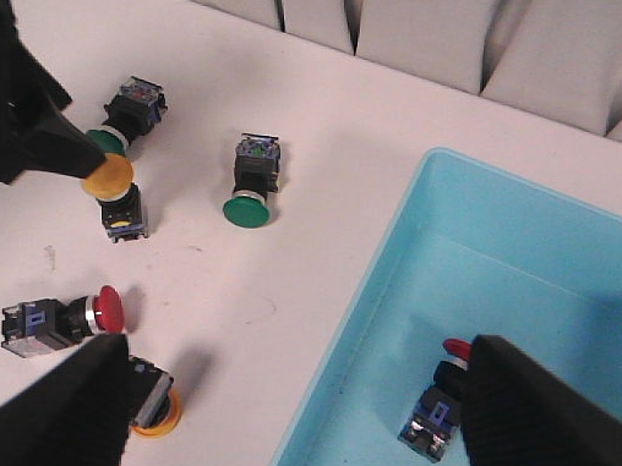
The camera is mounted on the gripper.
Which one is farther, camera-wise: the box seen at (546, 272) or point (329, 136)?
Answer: point (329, 136)
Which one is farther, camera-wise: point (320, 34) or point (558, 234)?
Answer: point (320, 34)
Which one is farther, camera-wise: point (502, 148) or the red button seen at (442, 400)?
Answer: point (502, 148)
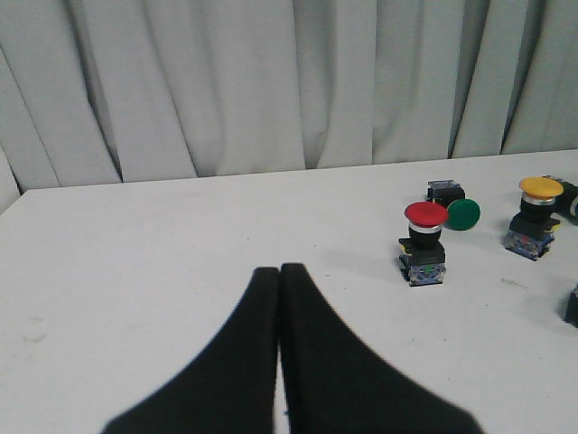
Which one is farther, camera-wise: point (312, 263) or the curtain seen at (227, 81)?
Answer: curtain seen at (227, 81)
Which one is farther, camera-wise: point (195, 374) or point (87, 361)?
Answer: point (87, 361)
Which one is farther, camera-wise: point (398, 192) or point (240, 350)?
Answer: point (398, 192)
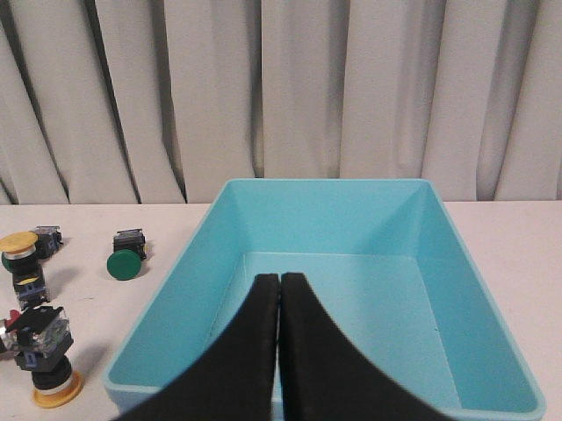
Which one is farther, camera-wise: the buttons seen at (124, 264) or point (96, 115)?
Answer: point (96, 115)
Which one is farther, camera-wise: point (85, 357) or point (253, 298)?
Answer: point (85, 357)
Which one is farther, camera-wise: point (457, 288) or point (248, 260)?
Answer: point (248, 260)
